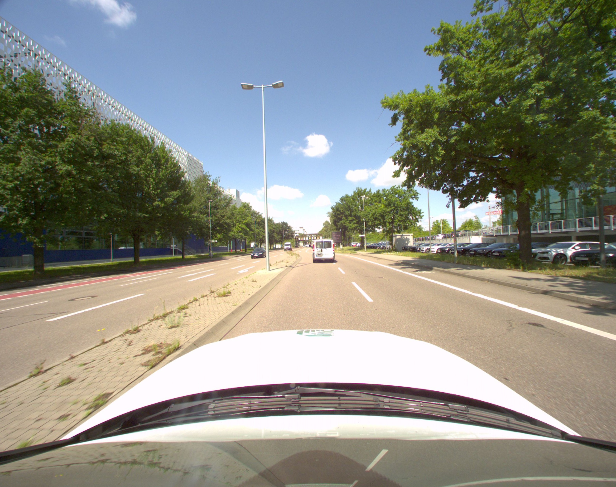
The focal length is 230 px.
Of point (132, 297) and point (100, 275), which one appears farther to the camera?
point (100, 275)

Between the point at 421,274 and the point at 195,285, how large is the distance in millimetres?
10507

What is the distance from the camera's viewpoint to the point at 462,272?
11.1 m

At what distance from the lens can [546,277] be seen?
850 centimetres

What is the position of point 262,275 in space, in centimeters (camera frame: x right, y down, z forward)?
(-230, 151, 1074)

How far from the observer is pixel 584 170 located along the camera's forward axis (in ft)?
26.5

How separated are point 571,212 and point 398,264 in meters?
55.9

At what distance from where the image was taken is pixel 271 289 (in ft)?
26.3

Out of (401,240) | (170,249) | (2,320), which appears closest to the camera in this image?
(2,320)

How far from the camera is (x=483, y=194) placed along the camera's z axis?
16903 mm

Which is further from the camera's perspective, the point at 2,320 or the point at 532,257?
the point at 532,257

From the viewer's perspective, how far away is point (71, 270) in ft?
79.9

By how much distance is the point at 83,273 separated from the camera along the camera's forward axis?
21.7m

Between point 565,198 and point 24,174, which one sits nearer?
point 565,198

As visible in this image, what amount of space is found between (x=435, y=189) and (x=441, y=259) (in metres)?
5.55

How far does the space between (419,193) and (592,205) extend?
67.3 feet

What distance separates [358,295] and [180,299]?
17.9ft

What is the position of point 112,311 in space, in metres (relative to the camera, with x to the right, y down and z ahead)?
(-5.29, 1.82, 6.09)

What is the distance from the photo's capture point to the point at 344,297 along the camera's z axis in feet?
22.0

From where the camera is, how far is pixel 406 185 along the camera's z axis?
44.2 ft

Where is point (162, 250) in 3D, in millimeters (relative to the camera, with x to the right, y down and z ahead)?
(-35419, 1939, 54429)

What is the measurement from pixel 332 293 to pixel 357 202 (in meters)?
48.1

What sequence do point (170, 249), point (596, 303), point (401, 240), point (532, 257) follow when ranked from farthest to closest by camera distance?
point (170, 249) > point (401, 240) > point (532, 257) > point (596, 303)
